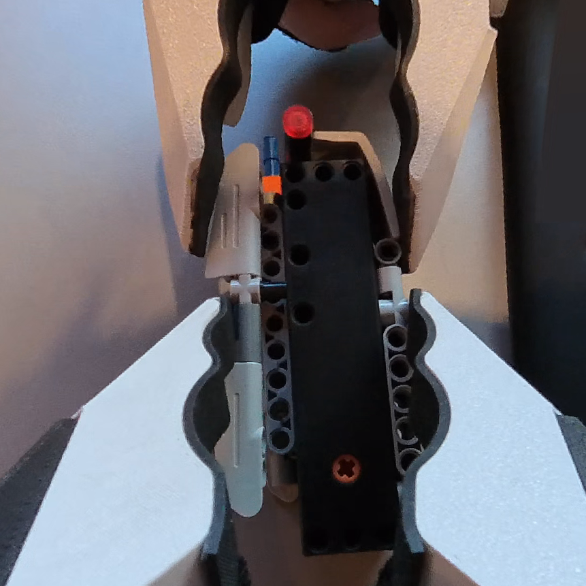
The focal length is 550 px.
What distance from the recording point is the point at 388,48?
0.262 metres

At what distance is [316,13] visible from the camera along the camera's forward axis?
20.4cm

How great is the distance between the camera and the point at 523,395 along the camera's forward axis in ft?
0.306

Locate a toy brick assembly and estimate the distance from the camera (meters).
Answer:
[331, 368], 0.139 meters

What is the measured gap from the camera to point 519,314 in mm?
201

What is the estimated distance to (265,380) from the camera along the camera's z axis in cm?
14.0

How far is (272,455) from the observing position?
0.136m

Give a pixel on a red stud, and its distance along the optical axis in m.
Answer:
[295,120], 0.153 m

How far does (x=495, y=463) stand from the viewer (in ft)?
0.260

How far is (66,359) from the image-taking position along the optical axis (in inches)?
7.99
